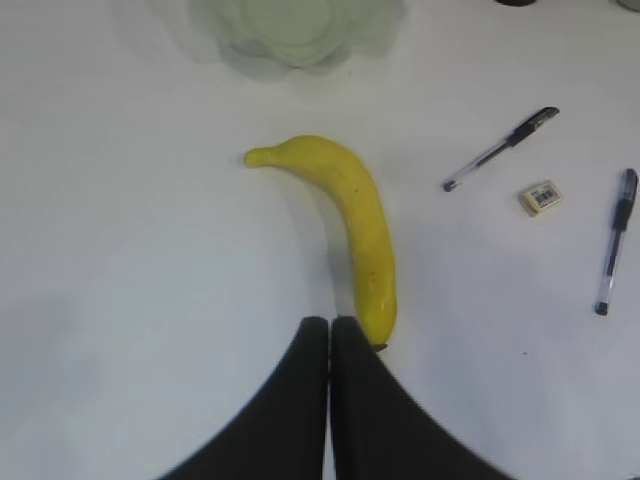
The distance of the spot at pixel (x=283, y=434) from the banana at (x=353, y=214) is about 0.322 meters.
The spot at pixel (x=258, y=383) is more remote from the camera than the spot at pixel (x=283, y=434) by 0.298 meters.
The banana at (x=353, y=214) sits 0.389 meters from the camera.
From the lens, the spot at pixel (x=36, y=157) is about 0.415 meters away.
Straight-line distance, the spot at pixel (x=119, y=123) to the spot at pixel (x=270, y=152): 0.137 meters.
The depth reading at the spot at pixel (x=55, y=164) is 0.414 meters.
